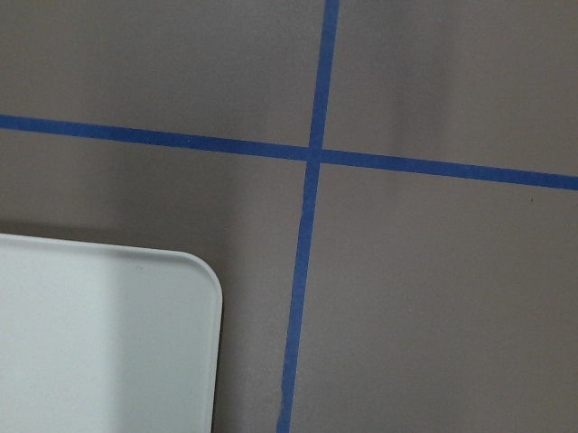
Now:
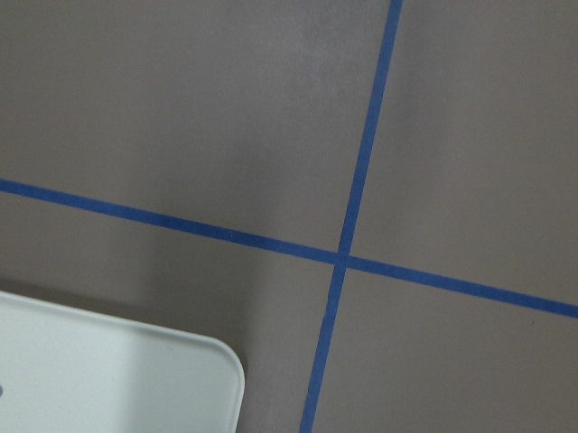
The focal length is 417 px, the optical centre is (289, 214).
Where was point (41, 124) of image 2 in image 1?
out of view
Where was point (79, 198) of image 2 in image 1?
[16, 118]
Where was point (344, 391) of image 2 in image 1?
[330, 293]
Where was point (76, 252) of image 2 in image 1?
[24, 177]
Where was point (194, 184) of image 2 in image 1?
[140, 86]
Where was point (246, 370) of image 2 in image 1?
[223, 282]
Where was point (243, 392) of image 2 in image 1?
[223, 305]
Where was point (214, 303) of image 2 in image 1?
[181, 216]
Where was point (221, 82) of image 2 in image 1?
out of view
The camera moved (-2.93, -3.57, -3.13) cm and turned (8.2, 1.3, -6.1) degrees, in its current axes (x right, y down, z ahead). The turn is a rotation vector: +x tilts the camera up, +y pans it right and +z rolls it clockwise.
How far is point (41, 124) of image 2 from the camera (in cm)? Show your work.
Match in image 1: out of view, so can't triangulate
Estimated depth: about 34.4 cm
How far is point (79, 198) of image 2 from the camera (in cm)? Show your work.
Match in image 1: (16, 118)
Lens distortion: small
With the camera's turn undone = (16, 118) rotated by (-8.2, -1.3, 6.1) degrees = (19, 150)
Shift in x = 19 - 79 = -60 px
Pixels from centre = 19 - 289 = -270 px
Depth = (focal length * move right - pixels from centre * move ahead) / shift = (417 * (-2.93) - (-270) * (-3.13)) / (-60) = (-1221.81 - 845.1) / (-60) = -2066.91 / (-60) = 34.4 cm
